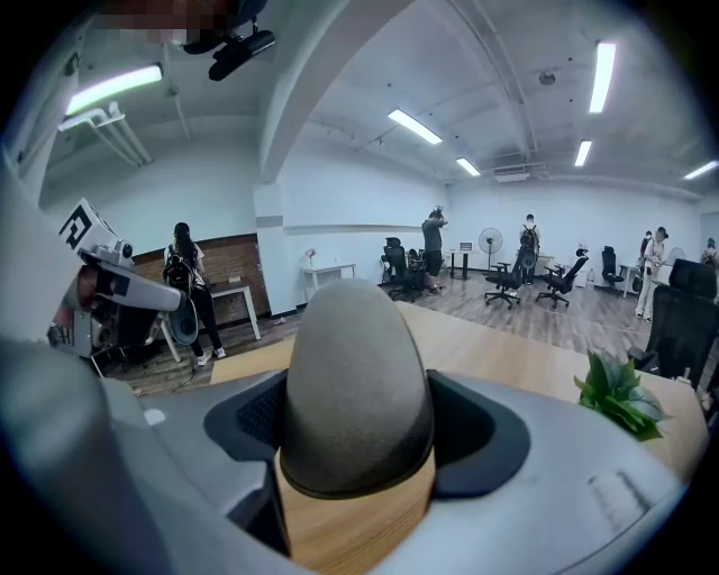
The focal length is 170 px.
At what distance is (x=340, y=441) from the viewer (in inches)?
2.37

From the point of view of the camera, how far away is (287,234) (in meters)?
2.558

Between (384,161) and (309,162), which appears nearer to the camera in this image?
(309,162)

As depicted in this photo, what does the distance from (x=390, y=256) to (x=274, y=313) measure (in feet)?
6.883

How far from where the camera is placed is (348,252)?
3286mm

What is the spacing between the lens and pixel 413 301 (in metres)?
2.831

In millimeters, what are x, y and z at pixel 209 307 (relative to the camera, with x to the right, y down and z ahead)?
(-1603, 216, 1453)

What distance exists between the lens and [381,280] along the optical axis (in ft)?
12.861

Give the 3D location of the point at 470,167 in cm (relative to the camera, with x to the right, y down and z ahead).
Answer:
(253.5, -273.8, 299.9)

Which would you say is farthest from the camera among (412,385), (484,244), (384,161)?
(484,244)

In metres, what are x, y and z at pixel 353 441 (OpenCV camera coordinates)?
(-0.003, 0.070, 0.060)

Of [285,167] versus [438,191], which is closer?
[285,167]

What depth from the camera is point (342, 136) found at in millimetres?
2445

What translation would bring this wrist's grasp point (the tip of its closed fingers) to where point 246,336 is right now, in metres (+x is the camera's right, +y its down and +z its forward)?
(-1.534, 0.621, 1.904)

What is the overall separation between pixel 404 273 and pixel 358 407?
9.133 feet

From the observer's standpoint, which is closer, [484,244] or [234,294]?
[234,294]

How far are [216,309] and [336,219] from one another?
2506mm

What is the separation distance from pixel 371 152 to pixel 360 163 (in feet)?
1.555

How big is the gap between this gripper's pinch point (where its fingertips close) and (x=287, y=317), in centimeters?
276.8

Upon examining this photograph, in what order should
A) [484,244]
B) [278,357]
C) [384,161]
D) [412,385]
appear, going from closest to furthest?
[412,385] < [278,357] < [384,161] < [484,244]

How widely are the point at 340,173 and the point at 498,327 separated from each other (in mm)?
3489

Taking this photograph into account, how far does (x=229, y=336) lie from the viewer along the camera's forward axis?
1987mm

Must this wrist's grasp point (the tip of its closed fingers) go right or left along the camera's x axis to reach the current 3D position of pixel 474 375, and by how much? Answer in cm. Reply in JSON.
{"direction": "right", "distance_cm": 25.5}

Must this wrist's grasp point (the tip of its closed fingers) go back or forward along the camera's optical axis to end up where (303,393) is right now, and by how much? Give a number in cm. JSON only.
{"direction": "back", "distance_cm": 3.7}

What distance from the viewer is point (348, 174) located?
2898 mm

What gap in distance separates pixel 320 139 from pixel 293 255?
217.3 centimetres

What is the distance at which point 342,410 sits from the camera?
0.064 metres
